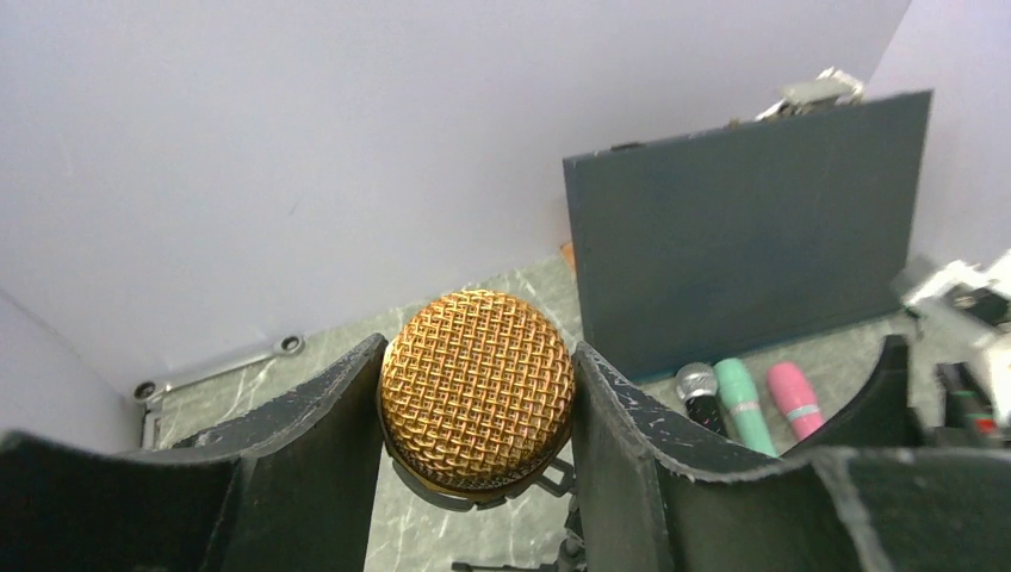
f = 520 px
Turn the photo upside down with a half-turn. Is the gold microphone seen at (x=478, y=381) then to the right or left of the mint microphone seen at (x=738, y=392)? right
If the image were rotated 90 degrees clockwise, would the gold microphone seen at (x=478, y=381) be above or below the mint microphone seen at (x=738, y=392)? above
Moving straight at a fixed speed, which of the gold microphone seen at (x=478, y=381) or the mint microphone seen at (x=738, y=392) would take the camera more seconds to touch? the mint microphone
